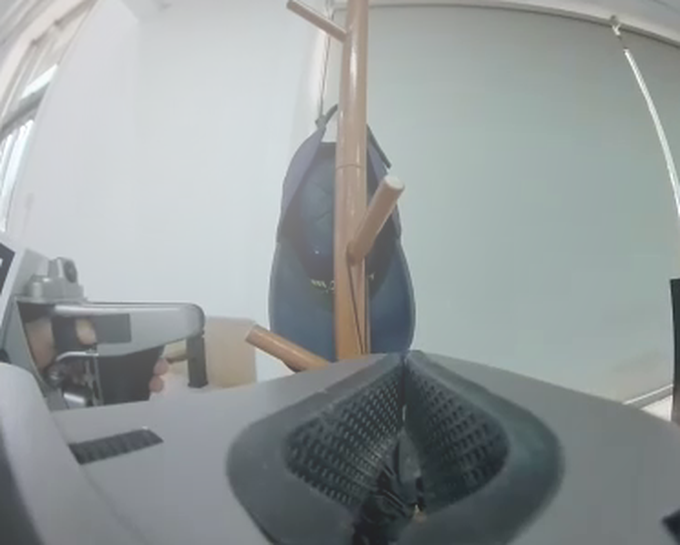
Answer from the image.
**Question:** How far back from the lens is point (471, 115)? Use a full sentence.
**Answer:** The image puts point (471, 115) at a depth of 96.7 cm.

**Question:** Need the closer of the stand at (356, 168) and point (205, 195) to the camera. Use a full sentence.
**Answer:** For the stand at (356, 168) versus point (205, 195), closer to the camera is the stand at (356, 168).

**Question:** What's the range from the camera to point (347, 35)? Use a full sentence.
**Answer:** In camera coordinates, point (347, 35) has a depth of 26.9 cm.

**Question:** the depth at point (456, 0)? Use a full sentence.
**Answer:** From the lens, point (456, 0) is about 94.3 cm away.

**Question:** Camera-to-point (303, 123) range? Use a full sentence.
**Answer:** The camera depth at point (303, 123) is 100.8 cm.

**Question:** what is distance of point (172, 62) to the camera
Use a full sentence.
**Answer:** Point (172, 62) is at a depth of 109.8 cm.

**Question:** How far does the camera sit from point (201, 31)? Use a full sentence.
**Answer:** In camera coordinates, point (201, 31) has a depth of 107.5 cm.

